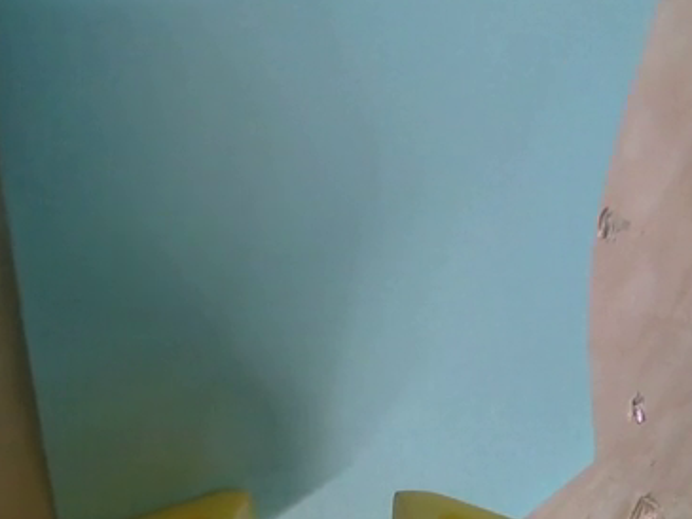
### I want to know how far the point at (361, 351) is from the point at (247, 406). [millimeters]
18 mm

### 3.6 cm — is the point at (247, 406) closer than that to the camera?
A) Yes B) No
B

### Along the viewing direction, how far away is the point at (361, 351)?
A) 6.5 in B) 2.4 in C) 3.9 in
C

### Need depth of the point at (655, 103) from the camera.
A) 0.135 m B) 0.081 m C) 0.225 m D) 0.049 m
A

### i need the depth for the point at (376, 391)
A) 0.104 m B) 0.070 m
A

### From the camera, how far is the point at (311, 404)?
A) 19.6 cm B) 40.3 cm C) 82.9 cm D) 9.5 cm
D

